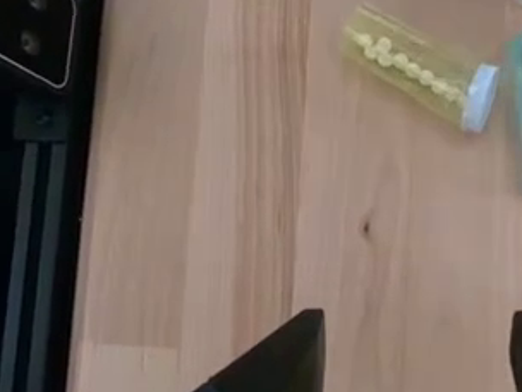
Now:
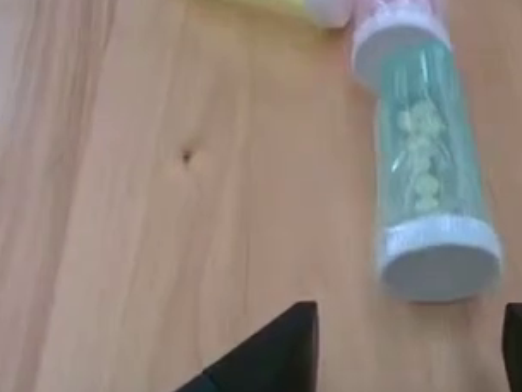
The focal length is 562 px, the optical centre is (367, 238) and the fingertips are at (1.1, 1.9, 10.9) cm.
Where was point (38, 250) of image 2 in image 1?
[278, 284]
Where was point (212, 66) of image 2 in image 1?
[382, 146]
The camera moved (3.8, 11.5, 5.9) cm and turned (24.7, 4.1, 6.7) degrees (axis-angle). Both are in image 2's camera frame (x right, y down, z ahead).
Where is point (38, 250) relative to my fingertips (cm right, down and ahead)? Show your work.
In image 1: (278, 284)
Lens distortion: small
Corrected for the turn = (278, 284) rotated by (-24.7, -4.1, -6.7) degrees = (242, 572)
Parallax in y = 572 - 250 = 322 px
Pixels from centre = 572 - 238 = 334 px
Depth = (focal length * move down - pixels from centre * move ahead) / parallax = (562 * 11.5 - 334 * 5.9) / 322 = (6463 - 1970.6) / 322 = 4492.4 / 322 = 14.0 cm
Right of the camera = (x - centre x) * depth / focal length = (38 - 367) * 14.0 / 562 = -8.2 cm
Down from the camera = (y - centre y) * depth / focal length = (250 - 238) * 14.0 / 562 = 0.3 cm
Offset = (right, down, depth) - fingertips = (-8.2, 0.3, 14.0) - (1.1, 1.9, 10.9) = (-9.3, -1.6, 3.1) cm
If I closed now, would that point be between the fingertips? no
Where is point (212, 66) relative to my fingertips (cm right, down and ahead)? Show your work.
In image 1: (382, 146)
Lens distortion: small
Corrected for the turn = (382, 146) rotated by (-24.7, -4.1, -6.7) degrees = (345, 394)
Parallax in y = 394 - 66 = 328 px
Pixels from centre = 394 - 238 = 156 px
Depth = (focal length * move down - pixels from centre * move ahead) / parallax = (562 * 11.5 - 156 * 5.9) / 328 = (6463 - 920.4) / 328 = 5542.6 / 328 = 16.9 cm
Right of the camera = (x - centre x) * depth / focal length = (212 - 367) * 16.9 / 562 = -4.7 cm
Down from the camera = (y - centre y) * depth / focal length = (66 - 238) * 16.9 / 562 = -5.2 cm
Offset = (right, down, depth) - fingertips = (-4.7, -5.2, 16.9) - (1.1, 1.9, 10.9) = (-5.8, -7.1, 6.0) cm
If I closed now, would that point be between the fingertips? no
